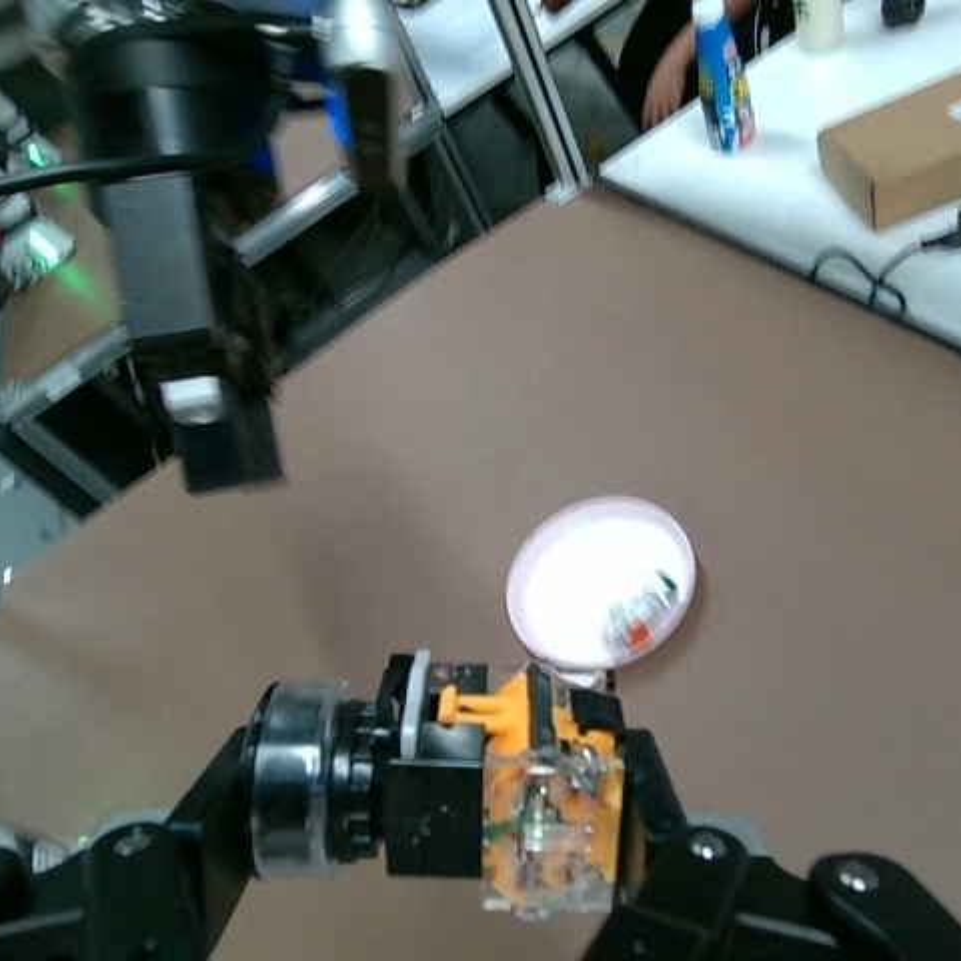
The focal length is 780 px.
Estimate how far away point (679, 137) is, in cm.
123.2
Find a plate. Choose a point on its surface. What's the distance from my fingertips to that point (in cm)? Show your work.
Where the fingertips would meet: pixel (448, 765), depth ≈ 16.4 cm
Plate: pixel (603, 575), depth ≈ 74.8 cm
Ahead = object depth − fingertip depth = 74.8 − 16.4 = 58.4 cm
Right of the fingertips ≈ 11.1 cm
Down from the fingertips ≈ 2.9 cm
Distance = √(ahead² + right² + down²) = √(58.4² + 11.1² + 2.9²) = 59.5 cm
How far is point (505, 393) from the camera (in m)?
0.998
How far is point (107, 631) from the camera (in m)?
1.021
